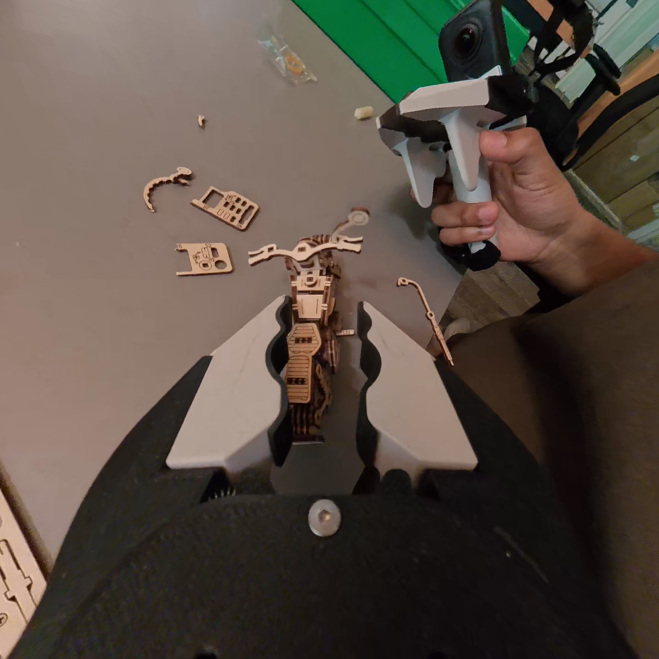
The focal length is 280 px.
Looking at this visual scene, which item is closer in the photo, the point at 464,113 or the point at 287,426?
the point at 287,426

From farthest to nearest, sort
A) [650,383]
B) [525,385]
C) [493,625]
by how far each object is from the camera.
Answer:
1. [525,385]
2. [650,383]
3. [493,625]

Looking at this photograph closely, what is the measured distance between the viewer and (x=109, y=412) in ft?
0.422

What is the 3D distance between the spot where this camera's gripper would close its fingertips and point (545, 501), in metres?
0.117

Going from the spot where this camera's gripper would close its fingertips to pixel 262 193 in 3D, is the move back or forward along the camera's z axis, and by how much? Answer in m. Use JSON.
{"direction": "forward", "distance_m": 0.064}

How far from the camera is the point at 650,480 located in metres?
0.117

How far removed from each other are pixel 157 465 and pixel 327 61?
452mm

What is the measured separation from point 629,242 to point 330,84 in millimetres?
347

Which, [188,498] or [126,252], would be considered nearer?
[188,498]

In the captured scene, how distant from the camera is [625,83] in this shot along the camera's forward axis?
1.661 meters

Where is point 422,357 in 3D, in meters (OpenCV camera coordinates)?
(0.032, 0.010, 0.095)

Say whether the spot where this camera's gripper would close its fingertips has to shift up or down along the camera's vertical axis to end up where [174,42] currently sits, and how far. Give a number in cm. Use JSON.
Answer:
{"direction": "up", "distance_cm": 23.4}

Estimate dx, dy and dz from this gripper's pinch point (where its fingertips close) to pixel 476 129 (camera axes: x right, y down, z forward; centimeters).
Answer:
(9.9, -12.0, 3.3)

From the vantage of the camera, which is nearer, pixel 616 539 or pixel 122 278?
pixel 616 539

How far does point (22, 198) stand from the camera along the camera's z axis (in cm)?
14.7

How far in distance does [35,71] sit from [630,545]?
1.325 feet

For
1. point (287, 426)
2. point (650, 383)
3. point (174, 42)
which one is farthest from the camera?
point (174, 42)

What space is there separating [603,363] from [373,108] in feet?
1.175

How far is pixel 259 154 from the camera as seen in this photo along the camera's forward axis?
231mm

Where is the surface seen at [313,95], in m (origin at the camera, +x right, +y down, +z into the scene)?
(-0.018, -0.251, 0.297)

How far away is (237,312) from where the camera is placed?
172 millimetres

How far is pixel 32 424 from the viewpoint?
116 millimetres

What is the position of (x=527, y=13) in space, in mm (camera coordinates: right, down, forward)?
(758, -1210, 1059)

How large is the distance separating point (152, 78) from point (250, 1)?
213 mm

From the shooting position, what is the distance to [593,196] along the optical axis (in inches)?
120.54

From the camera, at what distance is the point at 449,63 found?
0.781 feet

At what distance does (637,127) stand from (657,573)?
4340 mm
